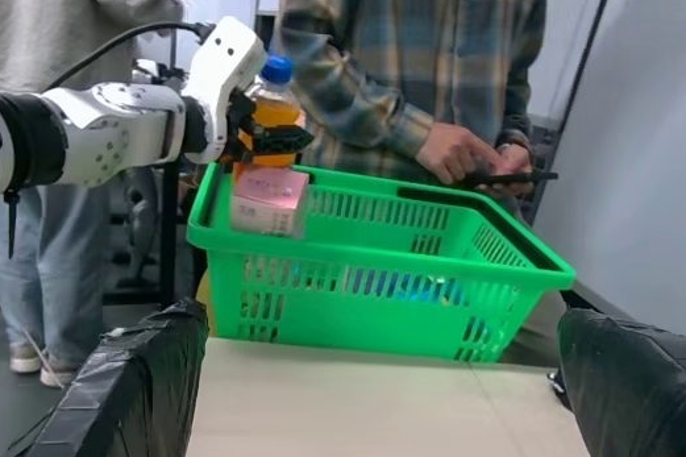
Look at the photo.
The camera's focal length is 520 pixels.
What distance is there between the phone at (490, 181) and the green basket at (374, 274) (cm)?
~40.4 centimeters.
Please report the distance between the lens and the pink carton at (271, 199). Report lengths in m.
~0.498 meters.
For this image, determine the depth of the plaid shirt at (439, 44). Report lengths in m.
~0.868 meters.
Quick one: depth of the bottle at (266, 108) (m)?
~0.482 meters.
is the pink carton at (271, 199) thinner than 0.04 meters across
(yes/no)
No.
